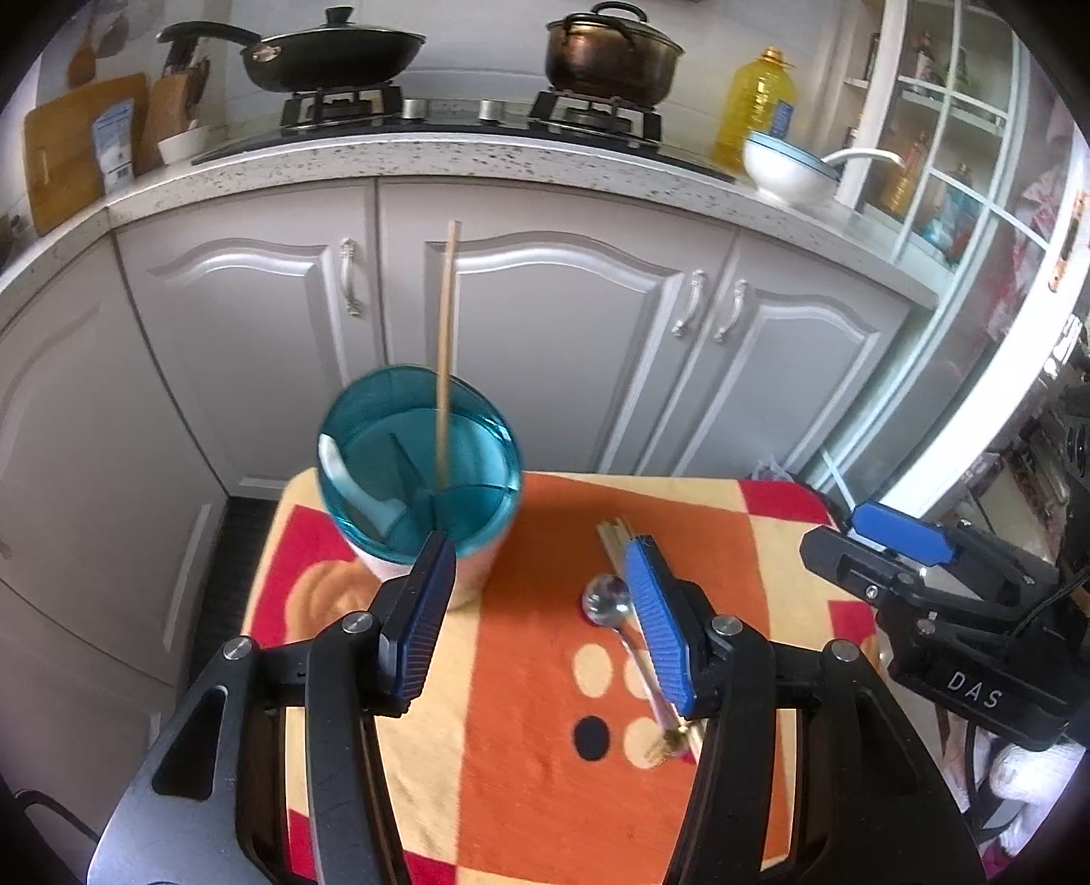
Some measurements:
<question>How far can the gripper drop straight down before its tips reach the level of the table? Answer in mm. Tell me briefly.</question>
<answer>The tips are 189 millimetres up.</answer>
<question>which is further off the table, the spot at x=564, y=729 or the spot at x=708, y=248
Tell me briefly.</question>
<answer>The spot at x=708, y=248 is higher.</answer>
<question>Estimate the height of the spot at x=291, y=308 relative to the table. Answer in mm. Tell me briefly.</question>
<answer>Its height is 36 millimetres.</answer>
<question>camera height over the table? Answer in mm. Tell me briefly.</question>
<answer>The camera is at 308 millimetres.</answer>
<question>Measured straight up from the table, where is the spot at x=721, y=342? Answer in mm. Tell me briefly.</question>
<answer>It's 22 millimetres up.</answer>
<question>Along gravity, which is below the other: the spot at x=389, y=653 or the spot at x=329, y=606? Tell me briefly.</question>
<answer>It's the spot at x=329, y=606.</answer>
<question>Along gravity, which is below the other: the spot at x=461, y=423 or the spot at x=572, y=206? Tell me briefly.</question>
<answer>The spot at x=461, y=423 is lower.</answer>
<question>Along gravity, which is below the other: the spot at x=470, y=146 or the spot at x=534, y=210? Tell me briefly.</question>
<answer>The spot at x=534, y=210 is lower.</answer>
